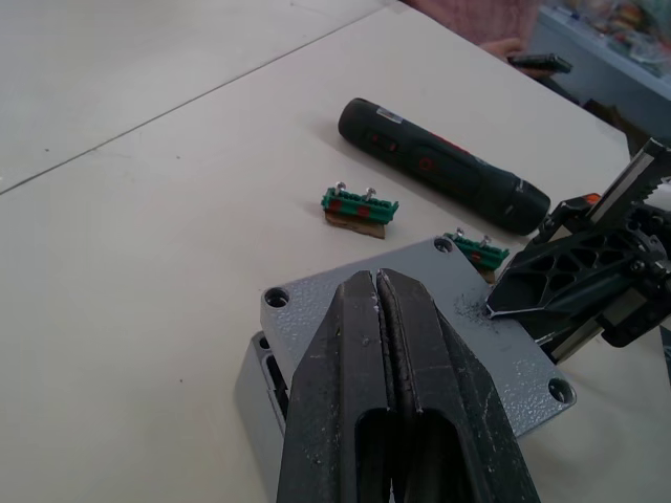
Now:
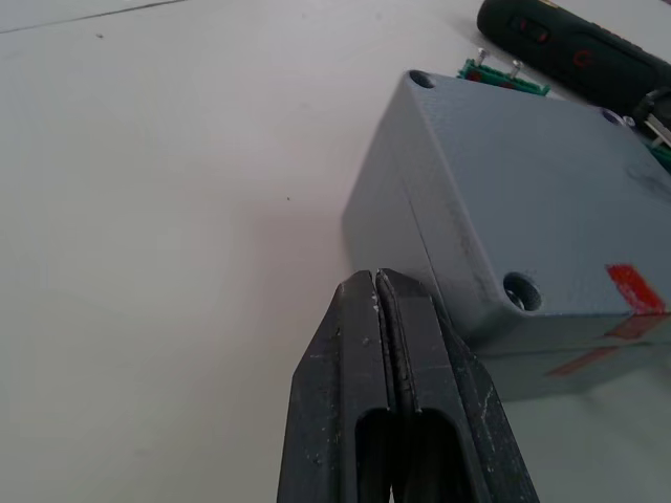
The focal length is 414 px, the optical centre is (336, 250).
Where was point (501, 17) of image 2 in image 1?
[357, 130]
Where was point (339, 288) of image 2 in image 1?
on the gripper
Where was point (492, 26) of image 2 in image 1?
[351, 136]
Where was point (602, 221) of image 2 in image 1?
hidden
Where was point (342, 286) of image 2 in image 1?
on the gripper
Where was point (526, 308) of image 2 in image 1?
on the gripper
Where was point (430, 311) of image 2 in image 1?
on the gripper
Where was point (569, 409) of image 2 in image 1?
out of view
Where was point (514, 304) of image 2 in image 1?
out of view
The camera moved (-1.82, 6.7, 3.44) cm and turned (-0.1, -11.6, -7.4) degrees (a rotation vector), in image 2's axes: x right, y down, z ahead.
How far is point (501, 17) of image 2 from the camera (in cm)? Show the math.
Same point in image 1: (357, 130)
Lens distortion: small
Without the rotation = (357, 130) rotated by (0.1, 11.6, 7.4) degrees = (459, 134)
Parallax in y = 134 - 17 = 117 px
Pixels from centre = 134 - 250 = -116 px
Depth = (focal length * move down - pixels from centre * move ahead) / parallax = (414 * 6.7 - (-116) * 3.44) / 117 = (2773.8 - (-399.04)) / 117 = 3172.84 / 117 = 27.1 cm
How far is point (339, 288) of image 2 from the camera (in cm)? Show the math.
Same point in image 1: it moves with the camera, so can't triangulate
Depth: about 8.6 cm
